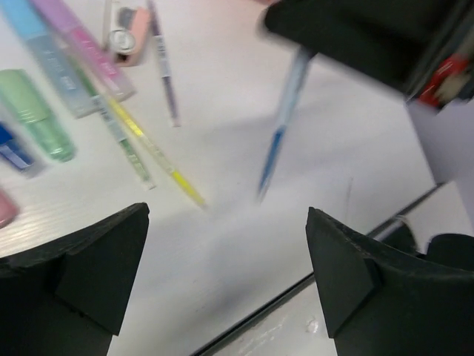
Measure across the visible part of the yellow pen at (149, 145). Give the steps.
True size ≈ 14.4 cm
Endpoints: (108, 98), (203, 207)
Size in pixels = √((203 − 108)² + (207 − 98)²) = 145 px
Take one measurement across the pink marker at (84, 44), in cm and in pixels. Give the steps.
True size ≈ 2.2 cm
Endpoints: (75, 52), (93, 37)
Size in pixels = √((93 − 75)² + (52 − 37)²) = 23 px
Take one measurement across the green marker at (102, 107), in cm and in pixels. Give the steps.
True size ≈ 14.2 cm
Endpoints: (74, 59), (150, 188)
Size in pixels = √((150 − 74)² + (188 − 59)²) = 150 px
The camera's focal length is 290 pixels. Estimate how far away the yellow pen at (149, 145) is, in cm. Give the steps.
Depth = focal length × true size / size in pixels = 290 × 14.4 / 145 = 28.8 cm
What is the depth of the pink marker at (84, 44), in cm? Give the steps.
Depth = focal length × true size / size in pixels = 290 × 2.2 / 23 = 27.7 cm
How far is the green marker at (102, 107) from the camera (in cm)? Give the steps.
Depth = focal length × true size / size in pixels = 290 × 14.2 / 150 = 27.5 cm
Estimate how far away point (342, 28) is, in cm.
14.0
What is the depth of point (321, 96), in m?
0.435
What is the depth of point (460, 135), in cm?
52.9
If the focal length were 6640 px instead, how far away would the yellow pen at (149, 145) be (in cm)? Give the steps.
Depth = focal length × true size / size in pixels = 6640 × 14.4 / 145 = 659.4 cm
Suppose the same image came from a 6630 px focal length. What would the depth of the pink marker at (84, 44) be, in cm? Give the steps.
Depth = focal length × true size / size in pixels = 6630 × 2.2 / 23 = 634.2 cm
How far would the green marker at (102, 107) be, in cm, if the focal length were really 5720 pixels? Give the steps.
Depth = focal length × true size / size in pixels = 5720 × 14.2 / 150 = 541.5 cm
